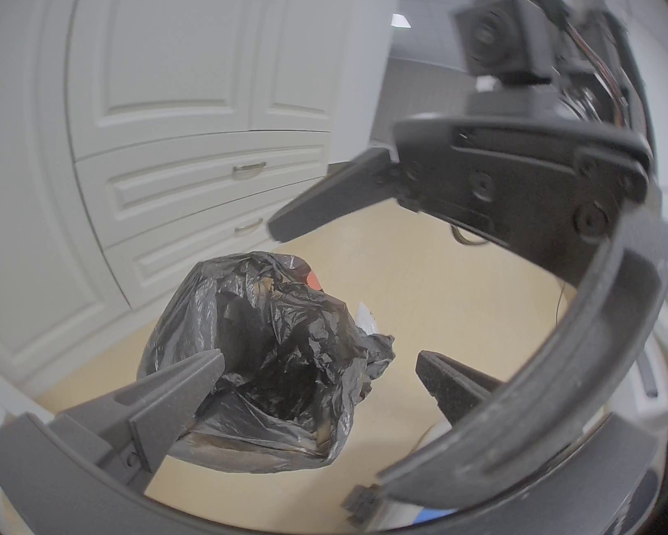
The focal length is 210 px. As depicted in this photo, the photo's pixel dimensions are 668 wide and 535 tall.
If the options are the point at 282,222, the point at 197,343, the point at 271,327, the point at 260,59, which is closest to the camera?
the point at 282,222

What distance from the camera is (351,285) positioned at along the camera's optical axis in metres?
0.753

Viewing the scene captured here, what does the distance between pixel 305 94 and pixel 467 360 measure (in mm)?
959

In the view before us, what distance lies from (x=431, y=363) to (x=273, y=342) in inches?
10.70

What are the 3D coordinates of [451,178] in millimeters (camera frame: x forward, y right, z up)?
(66, 42, 30)

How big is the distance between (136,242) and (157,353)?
345 millimetres

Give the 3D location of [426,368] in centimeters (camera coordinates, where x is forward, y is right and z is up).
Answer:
(8.7, 4.1, -4.5)

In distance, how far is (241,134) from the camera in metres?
0.438

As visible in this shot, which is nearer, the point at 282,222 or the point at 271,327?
the point at 282,222

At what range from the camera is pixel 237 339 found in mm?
272

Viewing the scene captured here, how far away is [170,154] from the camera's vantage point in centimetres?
32.1

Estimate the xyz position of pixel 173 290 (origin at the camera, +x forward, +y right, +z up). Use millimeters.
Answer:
(492, -438, -70)

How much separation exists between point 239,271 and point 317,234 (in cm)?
72.1

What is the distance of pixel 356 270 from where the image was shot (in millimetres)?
825

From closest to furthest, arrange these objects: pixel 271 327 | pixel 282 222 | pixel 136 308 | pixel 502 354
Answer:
pixel 282 222, pixel 271 327, pixel 136 308, pixel 502 354

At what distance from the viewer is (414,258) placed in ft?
3.203

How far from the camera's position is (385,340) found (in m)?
0.466

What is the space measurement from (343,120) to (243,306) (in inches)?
74.32

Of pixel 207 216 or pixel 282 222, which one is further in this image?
pixel 207 216

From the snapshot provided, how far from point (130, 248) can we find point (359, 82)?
209.1cm

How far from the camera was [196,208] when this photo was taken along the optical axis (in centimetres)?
44.1

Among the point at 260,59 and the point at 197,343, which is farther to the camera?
the point at 260,59

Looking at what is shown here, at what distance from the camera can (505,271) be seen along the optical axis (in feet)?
3.496
